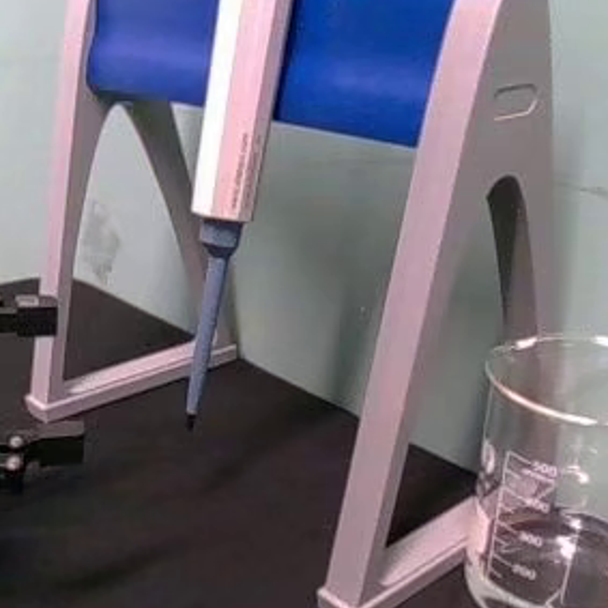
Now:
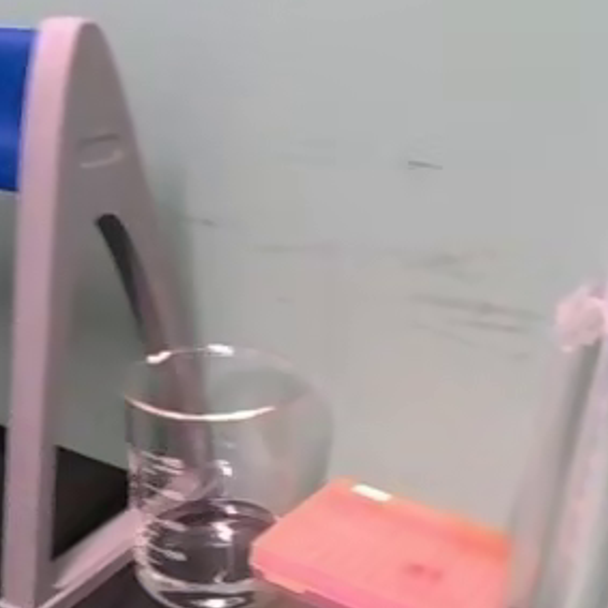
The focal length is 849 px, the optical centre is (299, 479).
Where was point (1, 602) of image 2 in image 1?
[324, 592]
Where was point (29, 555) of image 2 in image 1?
[363, 548]
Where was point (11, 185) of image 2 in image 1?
[410, 139]
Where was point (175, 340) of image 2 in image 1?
[544, 325]
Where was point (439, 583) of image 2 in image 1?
out of view
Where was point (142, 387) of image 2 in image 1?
[506, 376]
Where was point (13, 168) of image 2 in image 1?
[417, 120]
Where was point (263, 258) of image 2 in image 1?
out of view
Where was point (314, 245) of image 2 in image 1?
out of view
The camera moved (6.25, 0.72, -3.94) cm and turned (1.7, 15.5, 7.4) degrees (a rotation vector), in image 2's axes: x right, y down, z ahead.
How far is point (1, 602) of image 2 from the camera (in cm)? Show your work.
Same point in image 1: (324, 592)
Lens distortion: small
With the camera's turn undone = (324, 592) rotated by (-1.7, -15.5, -7.4) degrees = (107, 632)
Parallax in x = 107 - 1 = 106 px
Pixels from centre = 107 - 299 = -192 px
Depth = (focal length * move right - pixels from centre * move ahead) / parallax = (849 * 6.25 - (-192) * (-3.94)) / 106 = (5306.25 - 756.48) / 106 = 4549.77 / 106 = 42.9 cm
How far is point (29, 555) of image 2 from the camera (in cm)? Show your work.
Same point in image 1: (363, 548)
Lens distortion: small
With the camera's turn undone = (363, 548) rotated by (-1.7, -15.5, -7.4) degrees = (142, 581)
Parallax in x = 142 - 29 = 113 px
Pixels from centre = 142 - 299 = -157 px
Depth = (focal length * move right - pixels from centre * move ahead) / parallax = (849 * 6.25 - (-157) * (-3.94)) / 113 = (5306.25 - 618.58) / 113 = 4687.67 / 113 = 41.5 cm
